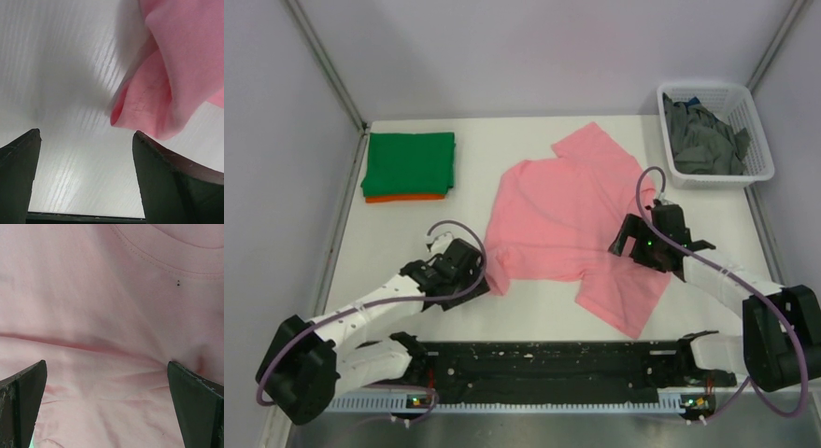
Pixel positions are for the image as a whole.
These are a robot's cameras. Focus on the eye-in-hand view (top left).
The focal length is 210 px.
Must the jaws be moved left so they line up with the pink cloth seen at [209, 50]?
No.
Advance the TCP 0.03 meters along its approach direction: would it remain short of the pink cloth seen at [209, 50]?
No.
